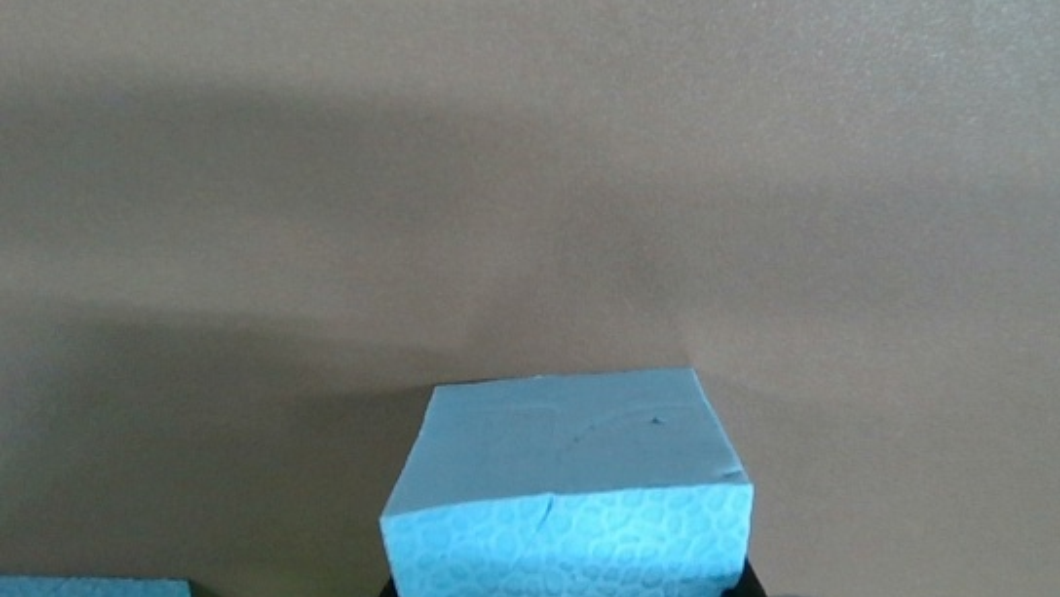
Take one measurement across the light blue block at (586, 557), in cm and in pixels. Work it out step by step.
Real span ≈ 5.7 cm
Opposite edges: (388, 557), (743, 557)
Span in the image = 743 − 388 = 355 px
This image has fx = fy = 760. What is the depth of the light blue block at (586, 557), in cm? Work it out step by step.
Depth = focal length × real span / span in the image = 760 × 5.7 / 355 = 12.2 cm
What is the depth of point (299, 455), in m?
0.177
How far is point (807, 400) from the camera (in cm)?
18.1
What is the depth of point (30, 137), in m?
0.154
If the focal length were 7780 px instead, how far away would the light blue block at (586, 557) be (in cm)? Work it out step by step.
Depth = focal length × real span / span in the image = 7780 × 5.7 / 355 = 124.9 cm
